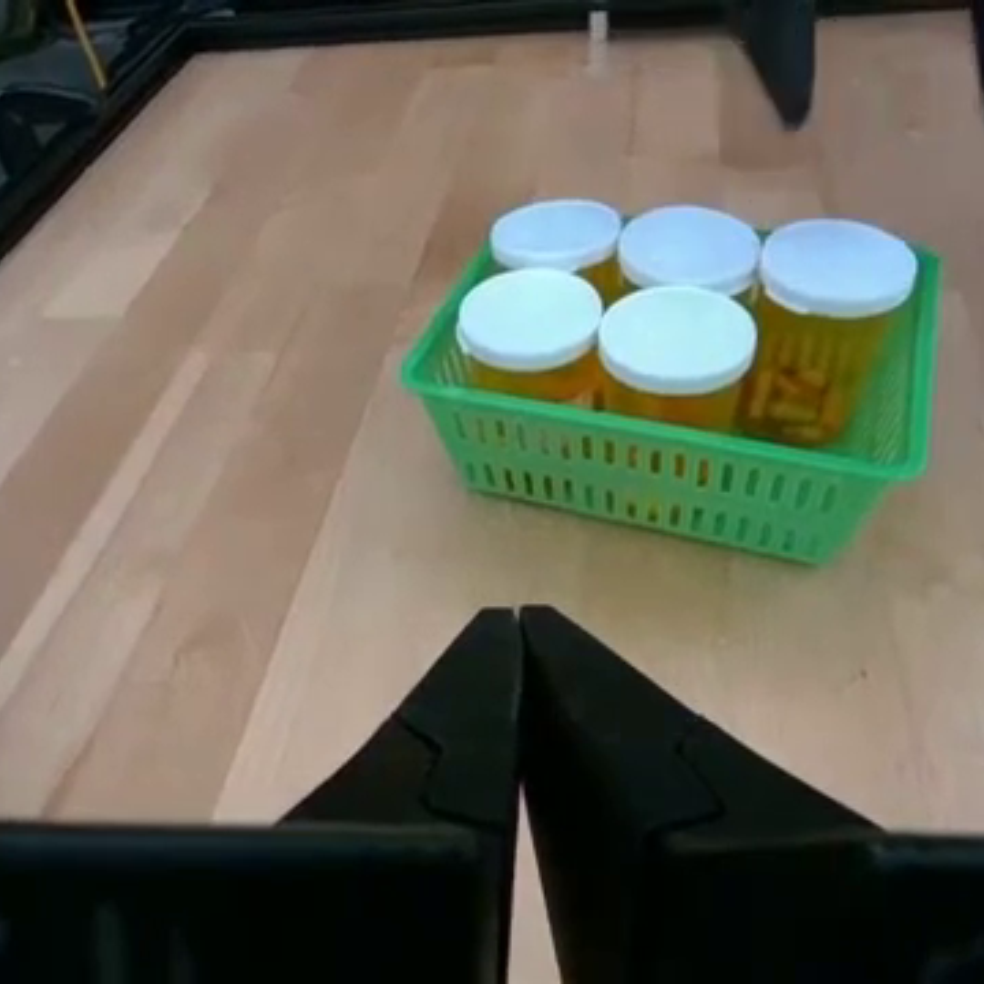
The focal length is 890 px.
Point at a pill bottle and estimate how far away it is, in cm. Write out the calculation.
Location: (531, 310)
Edge pixels: (457, 327), (593, 338)
Apparent size = √((593 − 457)² + (338 − 327)²) = 136 px
True size ≈ 4.2 cm
Depth = focal length × true size / apparent size = 890 × 4.2 / 136 = 27.5 cm
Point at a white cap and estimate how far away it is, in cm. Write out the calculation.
Location: (679, 332)
Edge pixels: (599, 341), (755, 341)
Apparent size = 755 − 599 = 156 px
True size ≈ 4.4 cm
Depth = focal length × true size / apparent size = 890 × 4.4 / 156 = 25.1 cm
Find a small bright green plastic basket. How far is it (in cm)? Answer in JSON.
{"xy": [725, 490], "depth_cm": 25.9}
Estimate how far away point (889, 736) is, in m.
0.238
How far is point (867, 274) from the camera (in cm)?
26.7
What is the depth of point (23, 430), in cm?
37.9
